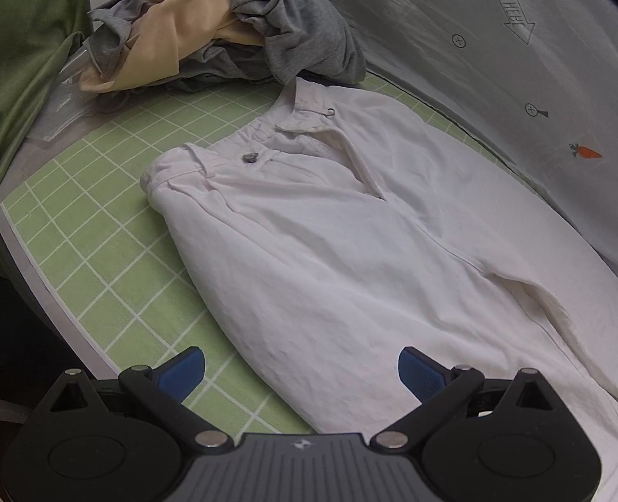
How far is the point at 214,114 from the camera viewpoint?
1.177 ft

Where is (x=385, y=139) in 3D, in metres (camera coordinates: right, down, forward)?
(0.105, -0.154, 0.388)

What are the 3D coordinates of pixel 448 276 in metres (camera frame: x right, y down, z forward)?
(0.141, 0.023, 0.284)

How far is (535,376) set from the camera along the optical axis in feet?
0.242

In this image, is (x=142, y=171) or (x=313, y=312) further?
(x=142, y=171)

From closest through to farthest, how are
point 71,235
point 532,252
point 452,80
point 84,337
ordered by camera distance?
point 84,337 → point 71,235 → point 532,252 → point 452,80

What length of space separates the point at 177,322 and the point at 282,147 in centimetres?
23.2

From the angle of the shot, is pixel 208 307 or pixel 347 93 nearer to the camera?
pixel 208 307

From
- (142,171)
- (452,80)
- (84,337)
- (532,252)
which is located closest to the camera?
(84,337)

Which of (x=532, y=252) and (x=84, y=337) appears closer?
(x=84, y=337)

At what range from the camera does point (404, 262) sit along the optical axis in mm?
276

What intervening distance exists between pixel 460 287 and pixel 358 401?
163 mm

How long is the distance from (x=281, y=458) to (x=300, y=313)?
0.161m

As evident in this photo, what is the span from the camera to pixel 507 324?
0.901 ft

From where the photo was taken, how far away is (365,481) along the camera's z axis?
0.043 meters

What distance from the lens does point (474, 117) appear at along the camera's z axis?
53.8 cm

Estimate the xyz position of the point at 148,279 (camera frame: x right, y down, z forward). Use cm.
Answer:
(-12.7, 2.1, 21.8)

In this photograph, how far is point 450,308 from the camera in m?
0.264

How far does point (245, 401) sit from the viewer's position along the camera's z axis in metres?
0.186

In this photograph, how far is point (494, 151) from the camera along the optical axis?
0.529 m

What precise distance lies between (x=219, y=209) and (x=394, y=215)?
17.1 cm

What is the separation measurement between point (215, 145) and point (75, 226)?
0.177 m

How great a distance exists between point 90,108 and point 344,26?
39.5 cm
